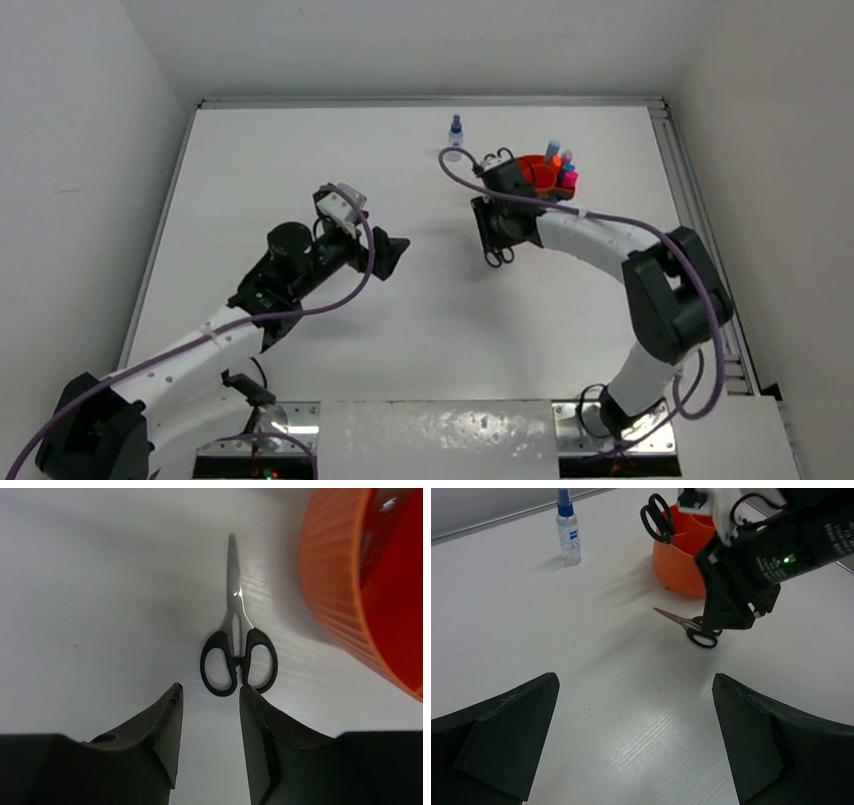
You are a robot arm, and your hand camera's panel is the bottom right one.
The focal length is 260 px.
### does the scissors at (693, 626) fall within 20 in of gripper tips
Yes

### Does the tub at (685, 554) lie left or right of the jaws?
Right

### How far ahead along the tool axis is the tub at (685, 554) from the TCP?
10 in

